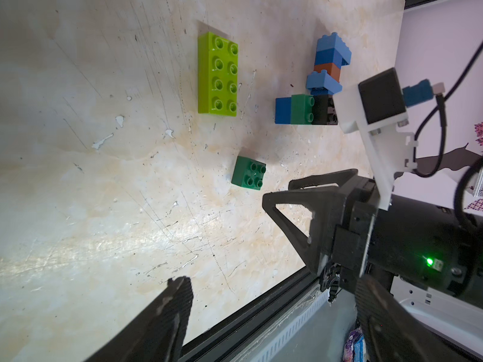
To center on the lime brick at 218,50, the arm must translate left.
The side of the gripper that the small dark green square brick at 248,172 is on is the left.
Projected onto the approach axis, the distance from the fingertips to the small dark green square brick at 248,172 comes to 14.3 cm.
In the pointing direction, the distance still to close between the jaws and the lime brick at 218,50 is 14.2 cm.
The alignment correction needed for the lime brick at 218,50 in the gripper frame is 4.7 cm left and 9.8 cm up.
